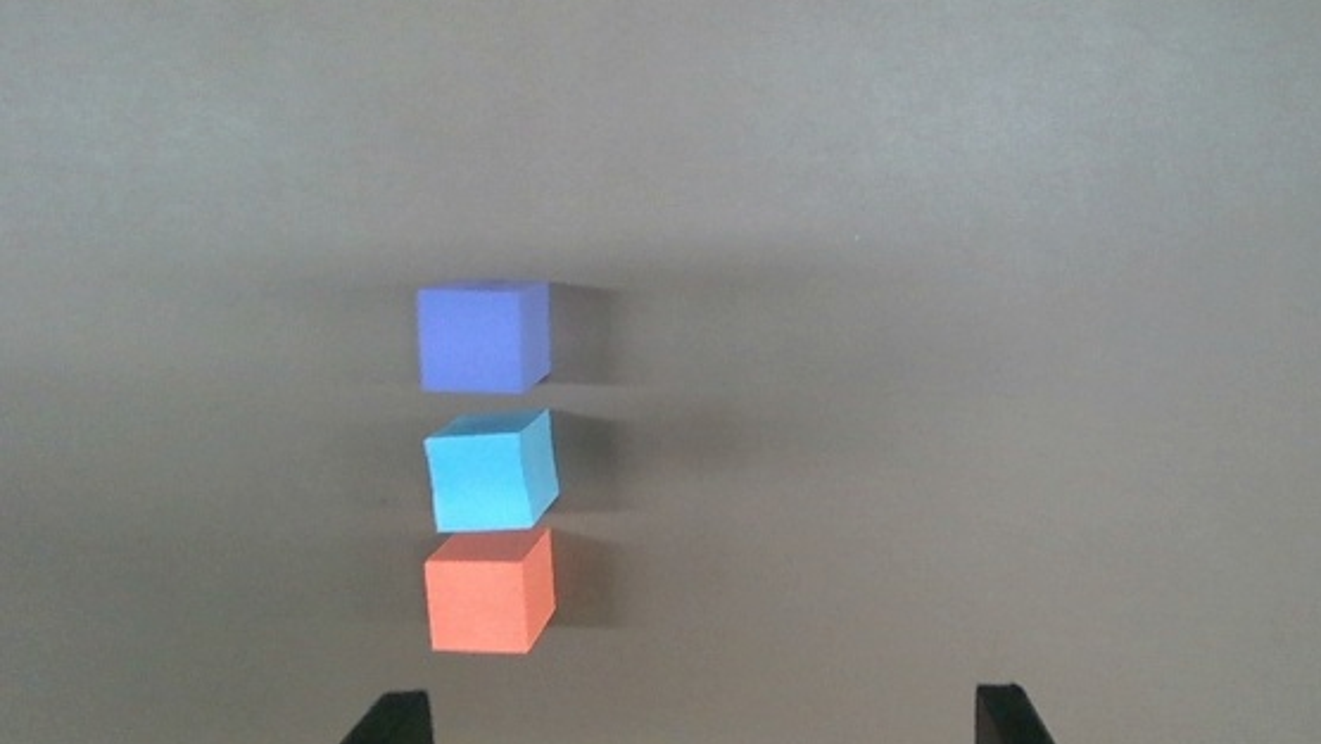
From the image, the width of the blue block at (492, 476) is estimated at 78 millimeters.
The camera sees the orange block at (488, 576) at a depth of 561 millimeters.
